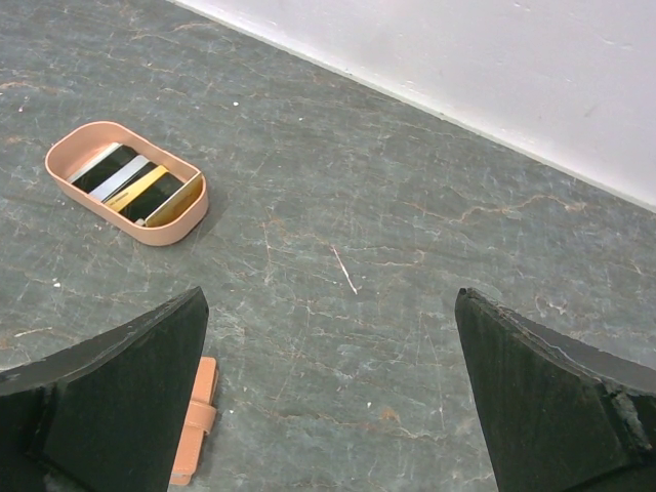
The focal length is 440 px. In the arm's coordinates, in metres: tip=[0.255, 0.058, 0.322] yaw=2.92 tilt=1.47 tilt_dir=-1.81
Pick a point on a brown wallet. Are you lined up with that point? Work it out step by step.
Brown wallet: pixel (200, 412)
Going straight down, the gripper lands at: (298, 449)
Offset right in the picture ≈ -0.091 m
Offset up in the picture ≈ 0.027 m
Picture right, in the arm's axes = (cos(yaw), sin(yaw)) = (cos(2.92), sin(2.92)) = (-0.976, 0.220)
Picture up, in the arm's axes = (-sin(yaw), cos(yaw)) = (-0.220, -0.976)
Move = offset right × picture right + offset up × picture up = -0.091 × (-0.976, 0.220) + 0.027 × (-0.220, -0.976) = (0.083, -0.046) m
Goal = tip + move = (0.255, 0.058) + (0.083, -0.046) = (0.338, 0.012) m
Distance to move = √(0.083² + (-0.046)²) = 0.095 m
Lined up (within 0.02 m)? 0.095 ≥ 0.02, so no
